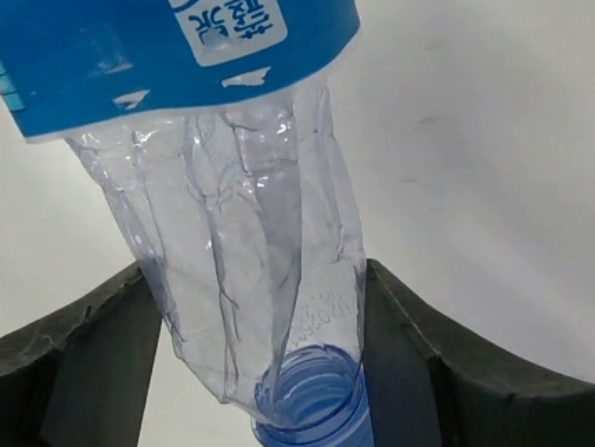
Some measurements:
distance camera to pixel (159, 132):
104 millimetres
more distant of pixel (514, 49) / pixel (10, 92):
pixel (514, 49)
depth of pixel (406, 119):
263 millimetres
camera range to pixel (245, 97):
90 millimetres
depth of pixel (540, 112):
251 millimetres
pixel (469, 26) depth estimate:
250 millimetres
